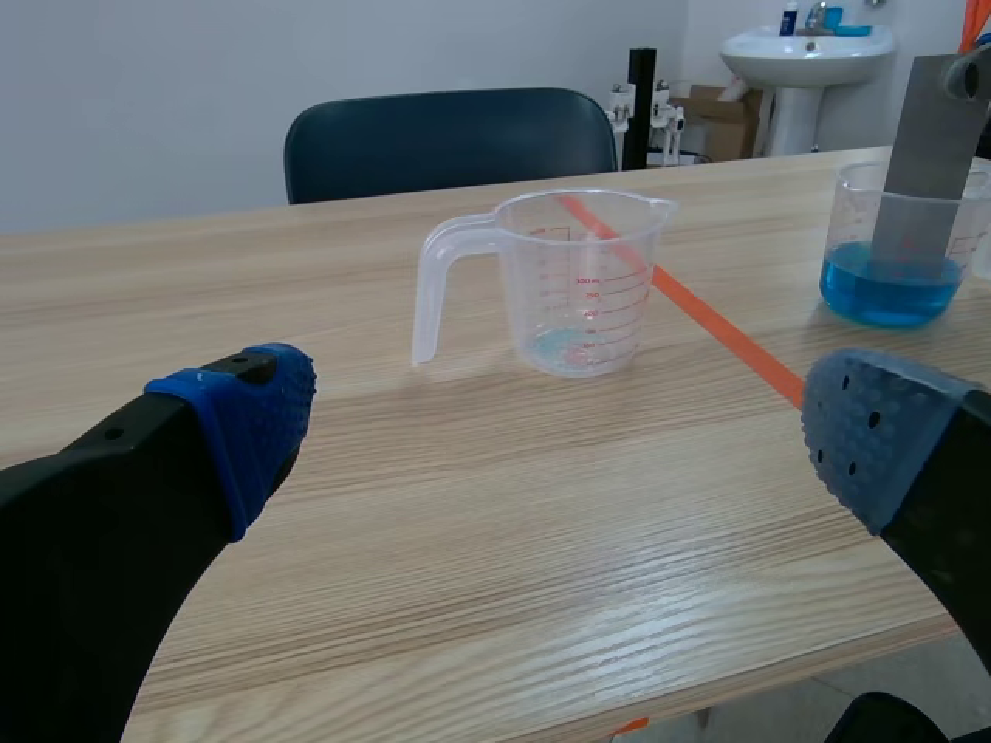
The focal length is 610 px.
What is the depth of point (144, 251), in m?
0.544
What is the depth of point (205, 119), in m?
1.571
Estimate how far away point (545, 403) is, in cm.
32.8
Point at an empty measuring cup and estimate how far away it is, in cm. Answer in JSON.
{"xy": [565, 279], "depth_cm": 29.9}
